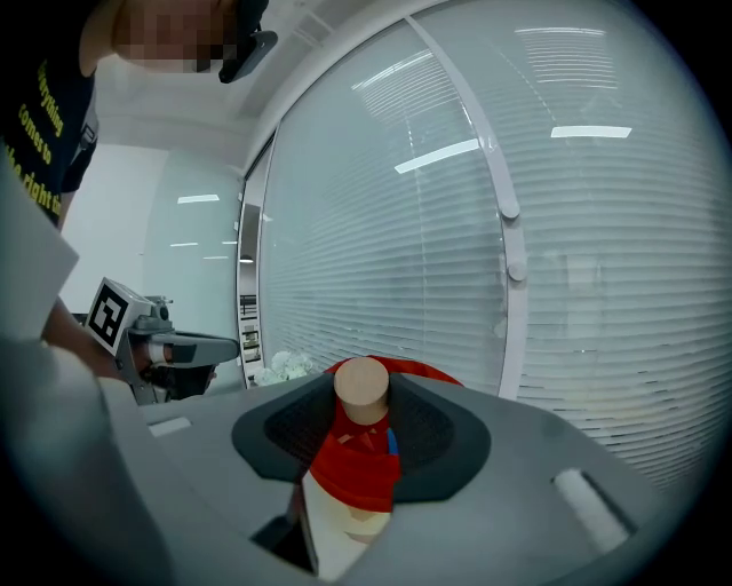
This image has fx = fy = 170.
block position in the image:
x=361, y=385
